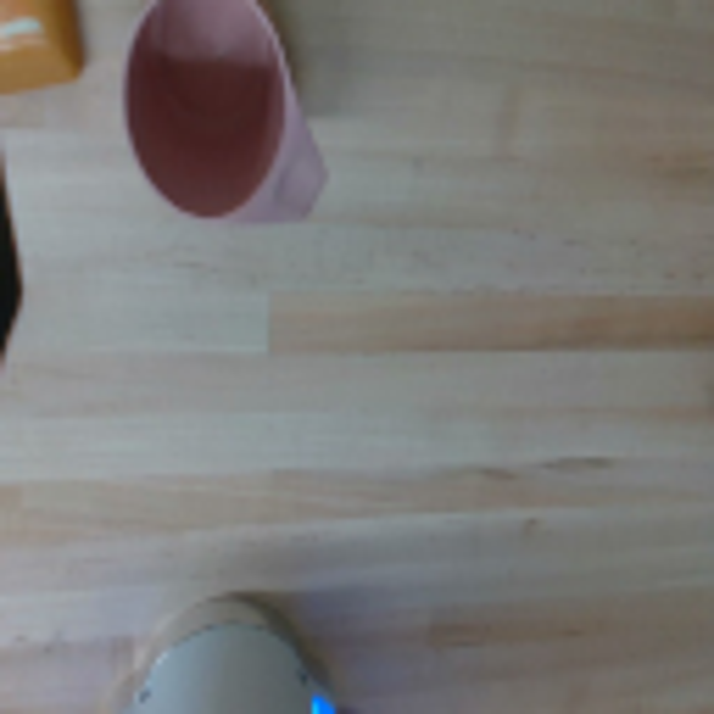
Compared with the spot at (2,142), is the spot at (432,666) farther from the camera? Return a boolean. True
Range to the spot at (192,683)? It's 48.6 centimeters away.
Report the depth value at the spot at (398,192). It's roughly 45.4 centimeters from the lens.
